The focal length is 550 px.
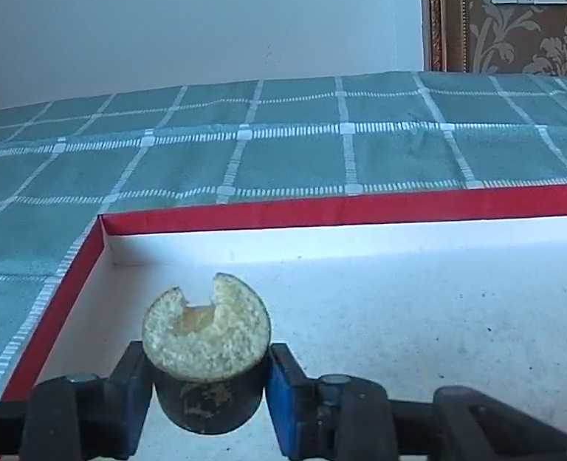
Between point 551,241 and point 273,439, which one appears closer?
point 273,439

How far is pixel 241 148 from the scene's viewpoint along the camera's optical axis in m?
0.453

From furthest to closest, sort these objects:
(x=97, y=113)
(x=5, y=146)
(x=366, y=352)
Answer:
(x=97, y=113) → (x=5, y=146) → (x=366, y=352)

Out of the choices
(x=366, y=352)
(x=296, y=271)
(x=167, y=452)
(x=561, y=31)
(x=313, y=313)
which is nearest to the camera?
(x=167, y=452)

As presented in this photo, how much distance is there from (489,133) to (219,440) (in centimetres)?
36.4

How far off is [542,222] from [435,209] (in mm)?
68

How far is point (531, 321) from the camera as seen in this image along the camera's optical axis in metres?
0.249

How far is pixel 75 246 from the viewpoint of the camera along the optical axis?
1.113ft

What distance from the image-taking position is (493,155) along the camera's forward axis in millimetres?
415

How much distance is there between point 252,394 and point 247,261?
6.97 inches

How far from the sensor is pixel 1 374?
23.9cm

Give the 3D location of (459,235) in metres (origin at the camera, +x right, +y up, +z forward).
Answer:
(0.099, -0.003, 0.298)

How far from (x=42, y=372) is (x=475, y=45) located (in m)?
0.811

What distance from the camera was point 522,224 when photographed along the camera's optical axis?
0.297 meters

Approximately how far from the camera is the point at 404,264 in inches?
11.48

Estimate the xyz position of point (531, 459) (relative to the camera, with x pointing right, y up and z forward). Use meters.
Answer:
(0.037, -0.033, 0.070)

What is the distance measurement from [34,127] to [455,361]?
51.9 cm

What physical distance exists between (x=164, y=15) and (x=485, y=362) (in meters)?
0.701

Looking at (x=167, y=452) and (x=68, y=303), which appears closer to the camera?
(x=167, y=452)

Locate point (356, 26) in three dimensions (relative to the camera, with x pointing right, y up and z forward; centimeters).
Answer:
(12.0, 31.6, 81.4)

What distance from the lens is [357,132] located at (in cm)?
46.6

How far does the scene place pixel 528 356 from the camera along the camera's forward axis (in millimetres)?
230

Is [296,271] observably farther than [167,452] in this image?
Yes
